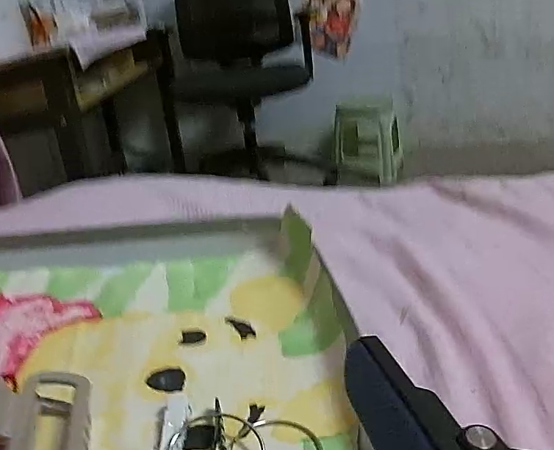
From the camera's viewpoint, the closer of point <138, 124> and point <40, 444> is point <40, 444>.
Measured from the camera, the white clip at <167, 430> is 20.7 cm away.
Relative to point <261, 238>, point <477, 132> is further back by 177.1 cm.
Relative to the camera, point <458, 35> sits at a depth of 192.6 cm.
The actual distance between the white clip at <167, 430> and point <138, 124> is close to 202.3 cm.
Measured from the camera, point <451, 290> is 31.7 cm away.
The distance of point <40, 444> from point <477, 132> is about 233.9 cm.
